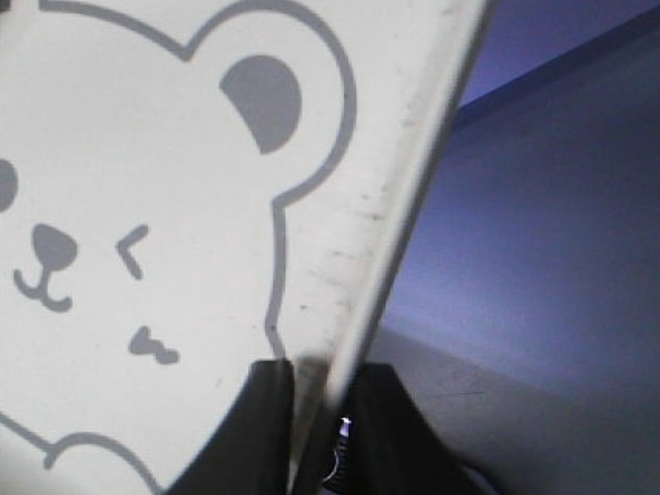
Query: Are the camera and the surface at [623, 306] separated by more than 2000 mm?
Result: No
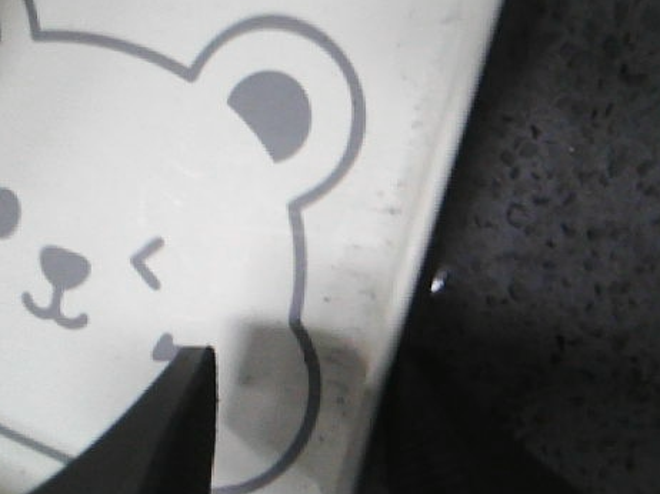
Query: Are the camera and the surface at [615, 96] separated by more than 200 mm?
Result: No
